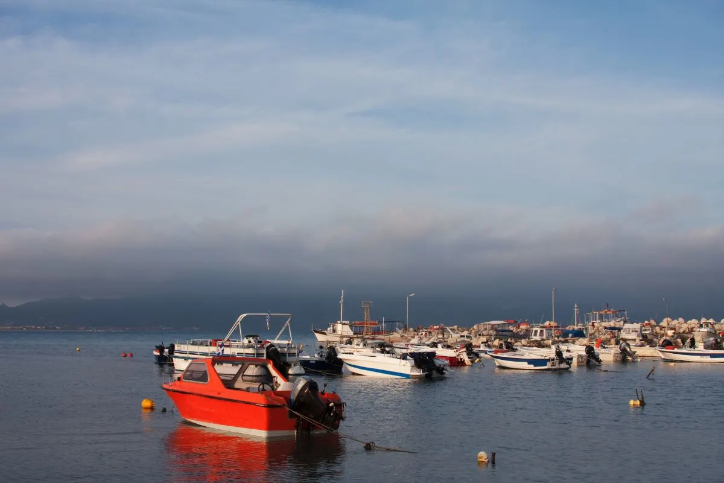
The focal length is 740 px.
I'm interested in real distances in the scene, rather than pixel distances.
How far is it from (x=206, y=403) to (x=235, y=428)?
222 centimetres

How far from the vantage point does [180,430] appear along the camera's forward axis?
33125 millimetres

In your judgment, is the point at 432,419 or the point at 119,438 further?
the point at 432,419

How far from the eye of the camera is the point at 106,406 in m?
43.2

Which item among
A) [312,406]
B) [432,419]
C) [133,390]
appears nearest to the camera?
[312,406]

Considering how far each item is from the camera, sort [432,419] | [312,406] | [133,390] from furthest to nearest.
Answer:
[133,390]
[432,419]
[312,406]

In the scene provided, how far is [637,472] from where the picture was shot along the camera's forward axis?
2716cm

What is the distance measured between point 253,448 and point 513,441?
1176 cm

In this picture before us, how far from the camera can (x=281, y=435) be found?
29.5m

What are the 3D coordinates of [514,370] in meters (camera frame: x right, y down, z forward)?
(15.49, 13.10, 75.69)

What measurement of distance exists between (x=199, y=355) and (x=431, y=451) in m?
37.7

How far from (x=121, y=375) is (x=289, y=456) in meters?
46.1

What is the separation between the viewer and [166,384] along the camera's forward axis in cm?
3459

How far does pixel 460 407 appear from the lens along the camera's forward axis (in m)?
45.4

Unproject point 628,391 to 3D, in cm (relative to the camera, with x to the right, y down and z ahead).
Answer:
(1994, 1120, 5559)

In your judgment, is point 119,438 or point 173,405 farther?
point 173,405

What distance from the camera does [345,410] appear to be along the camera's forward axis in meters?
42.3

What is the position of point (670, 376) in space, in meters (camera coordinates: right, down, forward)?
(29.05, 12.69, 70.06)

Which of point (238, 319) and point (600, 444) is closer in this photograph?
point (600, 444)

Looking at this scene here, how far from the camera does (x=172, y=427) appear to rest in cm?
3406

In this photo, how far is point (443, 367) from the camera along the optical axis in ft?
218

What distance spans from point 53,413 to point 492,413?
2403 centimetres

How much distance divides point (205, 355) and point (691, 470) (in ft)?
147
